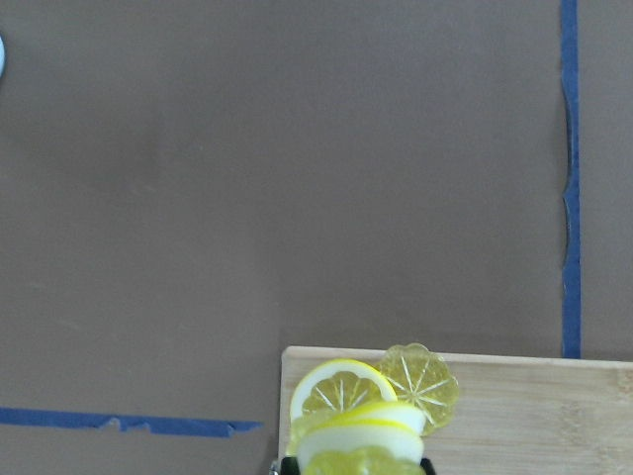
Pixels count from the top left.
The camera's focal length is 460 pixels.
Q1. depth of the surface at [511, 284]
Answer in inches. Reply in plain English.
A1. The camera sees the surface at [511, 284] at a depth of 10.5 in.

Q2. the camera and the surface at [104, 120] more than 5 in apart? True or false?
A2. true

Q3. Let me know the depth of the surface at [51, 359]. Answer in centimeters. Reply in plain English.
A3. From the lens, the surface at [51, 359] is about 28.6 cm away.

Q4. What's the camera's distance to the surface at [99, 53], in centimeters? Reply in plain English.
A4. The range from the camera to the surface at [99, 53] is 29.7 cm.

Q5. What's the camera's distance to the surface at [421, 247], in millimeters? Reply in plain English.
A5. Along the camera's viewing axis, the surface at [421, 247] is 272 mm out.

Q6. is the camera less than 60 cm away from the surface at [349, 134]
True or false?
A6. true

